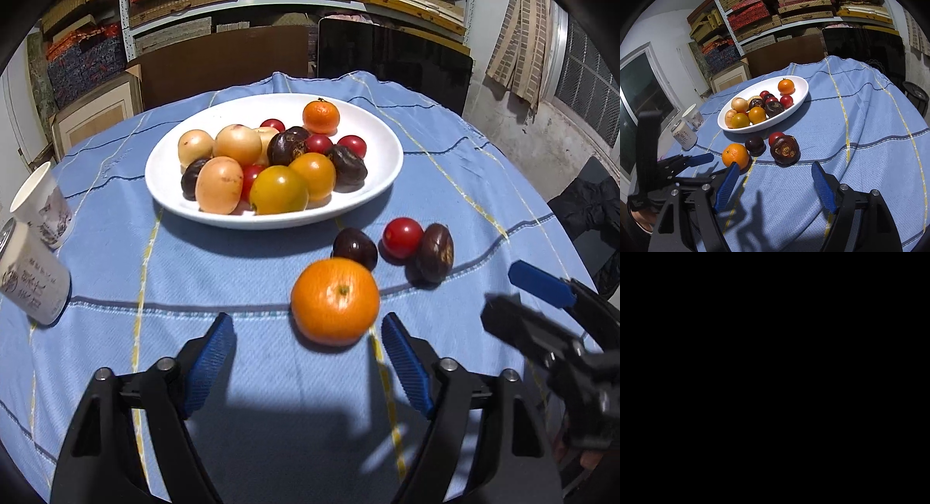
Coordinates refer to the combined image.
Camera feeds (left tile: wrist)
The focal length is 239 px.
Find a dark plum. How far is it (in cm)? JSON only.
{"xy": [355, 246], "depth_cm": 14.2}
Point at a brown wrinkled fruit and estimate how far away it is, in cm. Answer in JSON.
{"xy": [433, 252], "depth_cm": 13.8}
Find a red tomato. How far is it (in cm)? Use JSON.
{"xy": [402, 237], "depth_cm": 15.3}
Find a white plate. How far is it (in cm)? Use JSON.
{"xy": [371, 128], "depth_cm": 24.3}
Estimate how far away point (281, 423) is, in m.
0.106
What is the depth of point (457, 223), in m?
0.196
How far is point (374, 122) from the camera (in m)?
0.240
